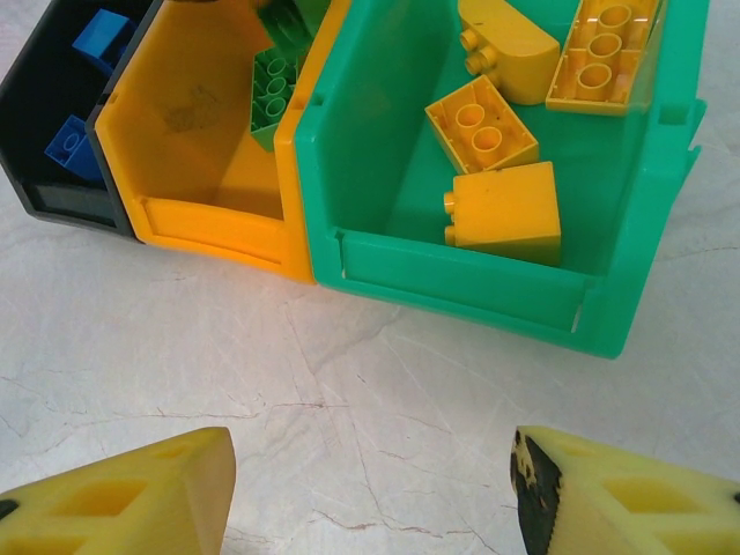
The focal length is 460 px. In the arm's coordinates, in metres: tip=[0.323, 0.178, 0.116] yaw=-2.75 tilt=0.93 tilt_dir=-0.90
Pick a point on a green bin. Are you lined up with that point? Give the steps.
Green bin: at (463, 283)
Where the gripper would land if lowered straight down: (463, 464)
Gap right in the picture ≈ 0.013 m
Gap up in the picture ≈ 0.060 m
Picture right, in the arm's axes = (cos(yaw), sin(yaw)) = (cos(-2.75), sin(-2.75)) = (-0.924, -0.382)
Picture up, in the arm's axes = (-sin(yaw), cos(yaw)) = (0.382, -0.924)
Move = gap right · picture right + gap up · picture up = 0.013 · (-0.924, -0.382) + 0.060 · (0.382, -0.924) = (0.011, -0.060) m
Goal = tip + move = (0.323, 0.178) + (0.011, -0.060) = (0.334, 0.118) m
Length of the move = √(0.011² + (-0.060)²) = 0.061 m
Lined up (within 0.02 m)? 0.061 ≥ 0.02, so no
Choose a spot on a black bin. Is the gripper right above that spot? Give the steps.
Black bin: at (58, 197)
Where the gripper would land if lowered straight down: (463, 464)
Gap right in the picture ≈ -0.237 m
Gap up in the picture ≈ 0.163 m
Picture right, in the arm's axes = (cos(yaw), sin(yaw)) = (cos(-2.75), sin(-2.75)) = (-0.924, -0.382)
Picture up, in the arm's axes = (-sin(yaw), cos(yaw)) = (0.382, -0.924)
Move = gap right · picture right + gap up · picture up = -0.237 · (-0.924, -0.382) + 0.163 · (0.382, -0.924) = (0.281, -0.060) m
Goal = tip + move = (0.323, 0.178) + (0.281, -0.060) = (0.604, 0.118) m
Length of the move = √(0.281² + (-0.060)²) = 0.287 m
Lined up (within 0.02 m)? 0.287 ≥ 0.02, so no
